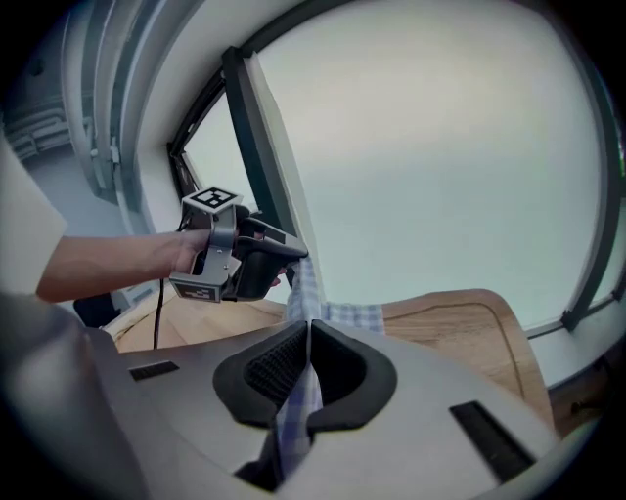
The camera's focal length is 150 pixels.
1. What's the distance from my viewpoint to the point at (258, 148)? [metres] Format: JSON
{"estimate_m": 0.482}
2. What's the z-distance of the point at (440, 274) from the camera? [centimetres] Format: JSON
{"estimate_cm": 46.8}
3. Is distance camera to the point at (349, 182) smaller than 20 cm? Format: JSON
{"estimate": false}
